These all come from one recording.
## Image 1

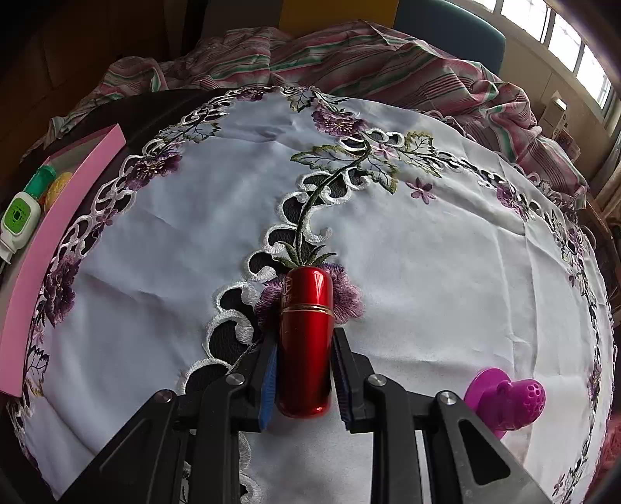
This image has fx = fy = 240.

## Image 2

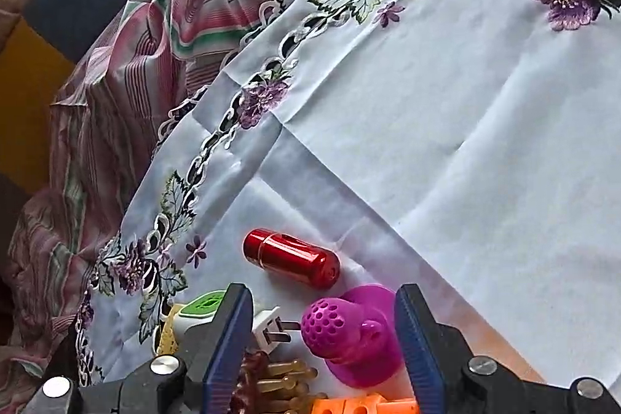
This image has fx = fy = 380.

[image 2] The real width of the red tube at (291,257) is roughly 2.3cm.
